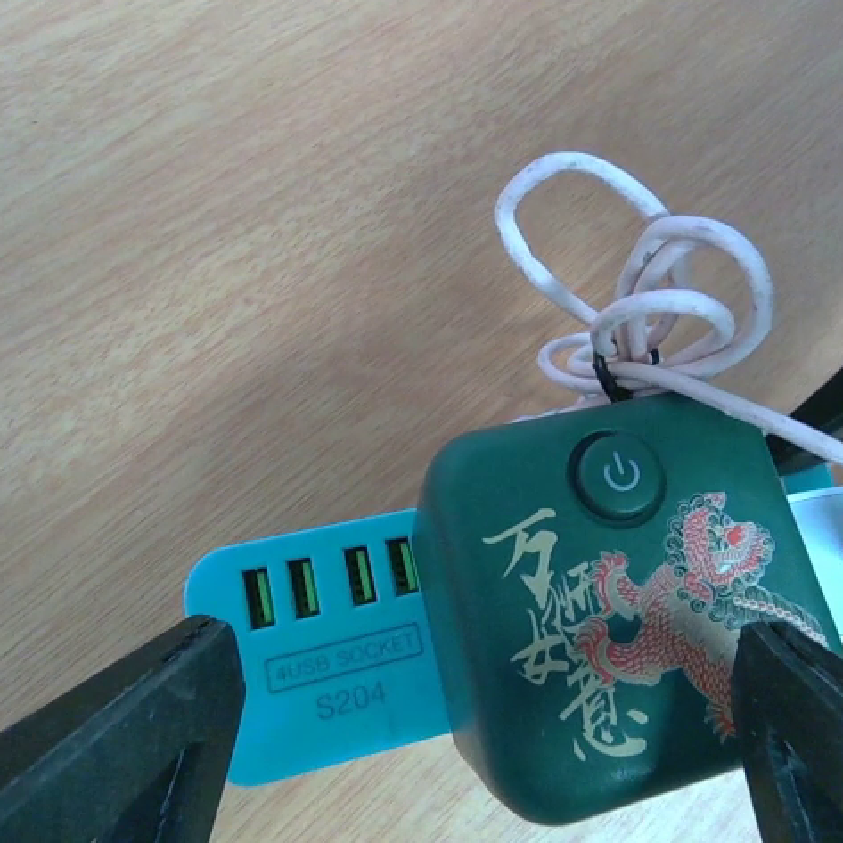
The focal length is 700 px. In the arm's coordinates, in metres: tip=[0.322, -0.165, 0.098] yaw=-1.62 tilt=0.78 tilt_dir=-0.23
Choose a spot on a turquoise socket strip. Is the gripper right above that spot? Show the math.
Turquoise socket strip: at (323, 606)
Going straight down, the gripper lands at: (487, 657)
Gap right in the picture ≈ -0.024 m
Gap up in the picture ≈ 0.008 m
Picture right, in the arm's axes = (cos(yaw), sin(yaw)) = (cos(-1.62), sin(-1.62)) = (-0.049, -0.999)
Picture up, in the arm's axes = (-sin(yaw), cos(yaw)) = (0.999, -0.049)
Move = gap right × picture right + gap up × picture up = -0.024 × (-0.049, -0.999) + 0.008 × (0.999, -0.049) = (0.009, 0.024) m
Target = tip + move = (0.322, -0.165) + (0.009, 0.024) = (0.331, -0.141) m
Length of the move = √(0.009² + 0.024²) = 0.026 m
Lined up (within 0.02 m)? 0.026 ≥ 0.02, so no
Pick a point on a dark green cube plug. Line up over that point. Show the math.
Dark green cube plug: at (601, 548)
Going straight down, the gripper lands at: (487, 657)
Gap right in the picture ≈ 0.017 m
Gap up in the picture ≈ 0.015 m
Picture right, in the arm's axes = (cos(yaw), sin(yaw)) = (cos(-1.62), sin(-1.62)) = (-0.049, -0.999)
Picture up, in the arm's axes = (-sin(yaw), cos(yaw)) = (0.999, -0.049)
Move = gap right × picture right + gap up × picture up = 0.017 × (-0.049, -0.999) + 0.015 × (0.999, -0.049) = (0.014, -0.018) m
Target = tip + move = (0.322, -0.165) + (0.014, -0.018) = (0.336, -0.183) m
Length of the move = √(0.014² + (-0.018)²) = 0.023 m
Already lined up (within 0.02 m)? 0.023 ≥ 0.02, so no
